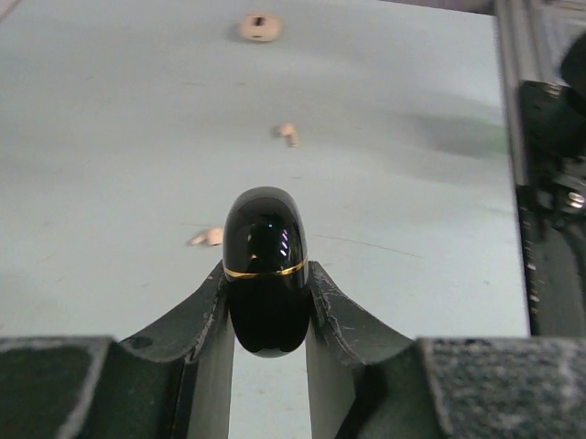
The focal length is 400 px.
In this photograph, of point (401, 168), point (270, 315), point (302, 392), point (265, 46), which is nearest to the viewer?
point (302, 392)

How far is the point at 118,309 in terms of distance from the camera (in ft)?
1.121

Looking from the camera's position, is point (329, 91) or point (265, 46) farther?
point (265, 46)

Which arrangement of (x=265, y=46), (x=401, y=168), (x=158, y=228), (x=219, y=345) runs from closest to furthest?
(x=219, y=345) < (x=158, y=228) < (x=401, y=168) < (x=265, y=46)

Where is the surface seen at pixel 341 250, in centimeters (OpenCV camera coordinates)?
(4.7, 3.0, 38.3)

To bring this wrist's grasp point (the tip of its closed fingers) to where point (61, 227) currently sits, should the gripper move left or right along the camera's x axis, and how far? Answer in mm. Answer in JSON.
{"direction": "left", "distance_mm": 223}

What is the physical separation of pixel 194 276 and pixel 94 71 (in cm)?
32.8

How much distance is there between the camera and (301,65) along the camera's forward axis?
521 millimetres

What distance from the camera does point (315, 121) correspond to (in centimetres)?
47.0

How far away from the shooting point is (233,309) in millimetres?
95

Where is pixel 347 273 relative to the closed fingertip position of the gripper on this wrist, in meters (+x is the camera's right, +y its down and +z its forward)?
(0.058, 0.031, 0.222)

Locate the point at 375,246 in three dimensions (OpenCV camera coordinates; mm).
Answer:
(80, 26, 387)

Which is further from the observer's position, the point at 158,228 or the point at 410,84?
the point at 410,84

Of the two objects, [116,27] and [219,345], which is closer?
[219,345]

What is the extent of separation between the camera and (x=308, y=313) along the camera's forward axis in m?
0.092

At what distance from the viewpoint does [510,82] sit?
1.699ft

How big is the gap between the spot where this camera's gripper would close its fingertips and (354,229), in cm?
25.6

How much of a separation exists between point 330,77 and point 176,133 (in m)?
0.210

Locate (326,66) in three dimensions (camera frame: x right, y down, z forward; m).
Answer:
(0.044, -0.202, 0.521)

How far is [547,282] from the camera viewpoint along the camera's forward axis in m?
0.374

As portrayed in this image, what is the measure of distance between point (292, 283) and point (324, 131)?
0.378m

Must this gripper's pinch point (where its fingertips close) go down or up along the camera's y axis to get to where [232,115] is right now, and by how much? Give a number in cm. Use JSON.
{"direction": "up", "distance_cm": 14.3}

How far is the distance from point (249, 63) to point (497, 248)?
37.1 cm

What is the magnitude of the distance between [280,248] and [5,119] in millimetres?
504

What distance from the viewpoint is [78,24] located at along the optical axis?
55.1cm

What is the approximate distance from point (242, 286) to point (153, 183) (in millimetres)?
343

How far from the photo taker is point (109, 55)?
0.517 metres
